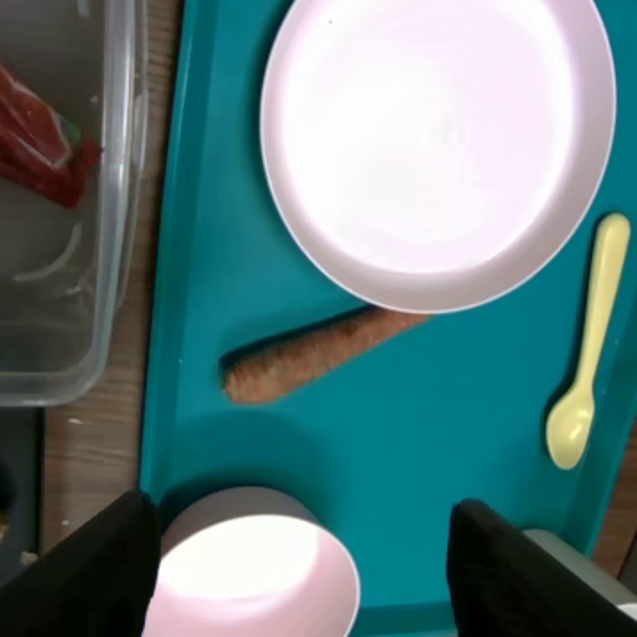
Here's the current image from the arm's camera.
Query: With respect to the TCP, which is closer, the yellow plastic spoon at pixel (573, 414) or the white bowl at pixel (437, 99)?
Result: The white bowl.
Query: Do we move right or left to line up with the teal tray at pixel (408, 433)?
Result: Right.
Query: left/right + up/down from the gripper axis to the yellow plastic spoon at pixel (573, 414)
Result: Right: 16.8cm / down: 14.2cm.
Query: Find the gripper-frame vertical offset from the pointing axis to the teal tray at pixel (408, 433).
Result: Down: 14.5cm.
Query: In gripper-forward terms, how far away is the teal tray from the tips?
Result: About 21.3cm.
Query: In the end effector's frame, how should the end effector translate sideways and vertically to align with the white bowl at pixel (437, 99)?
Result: Right: 6.7cm / up: 4.2cm.
